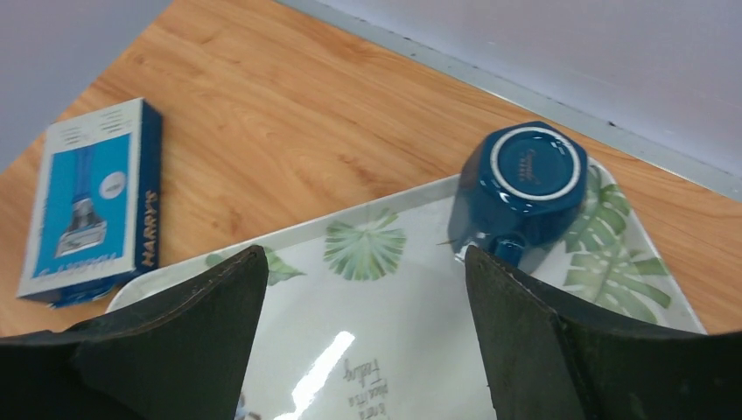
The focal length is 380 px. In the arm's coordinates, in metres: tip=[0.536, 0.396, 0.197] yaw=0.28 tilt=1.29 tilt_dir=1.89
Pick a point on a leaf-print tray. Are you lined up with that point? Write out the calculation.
Leaf-print tray: at (364, 354)
Spot straight below the gripper: (390, 311)
Offset right in the picture ≈ -0.021 m
Offset up in the picture ≈ -0.033 m
Picture right, in the arm's axes = (cos(yaw), sin(yaw)) = (cos(0.28), sin(0.28)) = (0.961, 0.276)
Picture up, in the arm's axes = (-sin(yaw), cos(yaw)) = (-0.276, 0.961)
Move = offset right × picture right + offset up × picture up = -0.021 × (0.961, 0.276) + (-0.033) × (-0.276, 0.961) = (-0.011, -0.038) m
New position = tip + move = (0.536, 0.396) + (-0.011, -0.038) = (0.525, 0.358) m
Length of the move = √((-0.011)² + (-0.038)²) = 0.040 m
Lined up (within 0.02 m)? 0.040 ≥ 0.02, so no
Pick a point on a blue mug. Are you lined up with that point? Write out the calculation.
Blue mug: at (519, 199)
Spot straight below the gripper: (390, 311)
Offset right in the picture ≈ 0.081 m
Offset up in the picture ≈ 0.041 m
Picture right, in the arm's axes = (cos(yaw), sin(yaw)) = (cos(0.28), sin(0.28)) = (0.961, 0.276)
Picture up, in the arm's axes = (-sin(yaw), cos(yaw)) = (-0.276, 0.961)
Move = offset right × picture right + offset up × picture up = 0.081 × (0.961, 0.276) + 0.041 × (-0.276, 0.961) = (0.067, 0.062) m
New position = tip + move = (0.536, 0.396) + (0.067, 0.062) = (0.603, 0.458) m
Length of the move = √(0.067² + 0.062²) = 0.091 m
Lined up (within 0.02 m)? 0.091 ≥ 0.02, so no
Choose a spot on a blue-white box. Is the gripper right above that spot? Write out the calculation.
Blue-white box: at (94, 235)
Spot straight below the gripper: (390, 311)
Offset right in the picture ≈ -0.271 m
Offset up in the picture ≈ 0.068 m
Picture right, in the arm's axes = (cos(yaw), sin(yaw)) = (cos(0.28), sin(0.28)) = (0.961, 0.276)
Picture up, in the arm's axes = (-sin(yaw), cos(yaw)) = (-0.276, 0.961)
Move = offset right × picture right + offset up × picture up = -0.271 × (0.961, 0.276) + 0.068 × (-0.276, 0.961) = (-0.279, -0.009) m
New position = tip + move = (0.536, 0.396) + (-0.279, -0.009) = (0.257, 0.387) m
Length of the move = √((-0.279)² + (-0.009)²) = 0.279 m
Lined up (within 0.02 m)? 0.279 ≥ 0.02, so no
